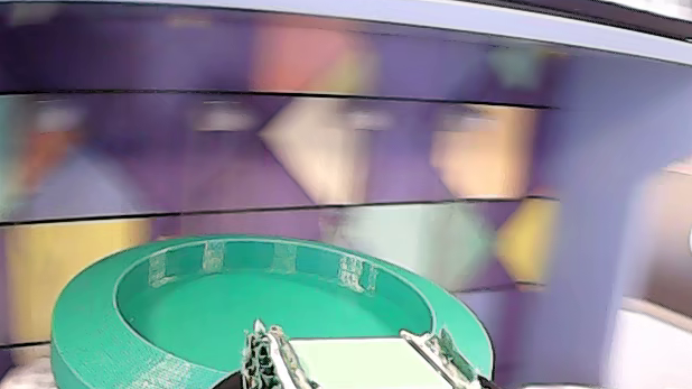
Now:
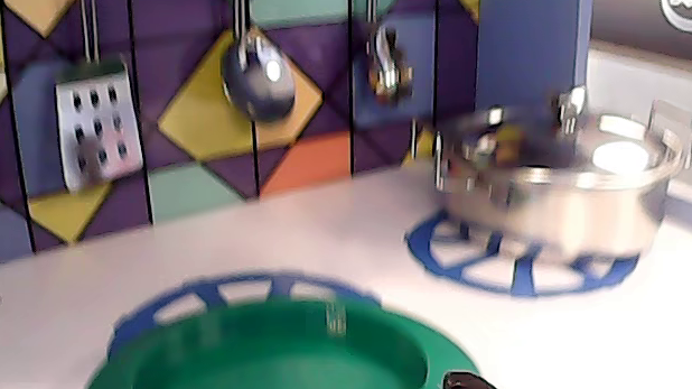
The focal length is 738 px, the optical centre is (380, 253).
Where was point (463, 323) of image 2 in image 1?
out of view
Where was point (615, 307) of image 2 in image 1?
out of view
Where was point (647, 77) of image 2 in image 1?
[670, 337]
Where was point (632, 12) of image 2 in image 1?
[661, 246]
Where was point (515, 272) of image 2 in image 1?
out of view
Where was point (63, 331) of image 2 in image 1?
out of view
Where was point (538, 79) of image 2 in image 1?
[573, 348]
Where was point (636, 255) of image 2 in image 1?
out of view
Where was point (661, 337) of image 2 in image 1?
out of view
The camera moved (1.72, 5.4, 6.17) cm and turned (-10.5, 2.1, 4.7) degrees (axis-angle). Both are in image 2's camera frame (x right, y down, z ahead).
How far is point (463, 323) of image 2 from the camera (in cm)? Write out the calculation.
In image 1: out of view, so can't triangulate
Estimated depth ≈ 23.2 cm
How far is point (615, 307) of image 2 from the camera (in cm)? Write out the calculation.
In image 1: out of view, so can't triangulate
Estimated depth ≈ 24.4 cm
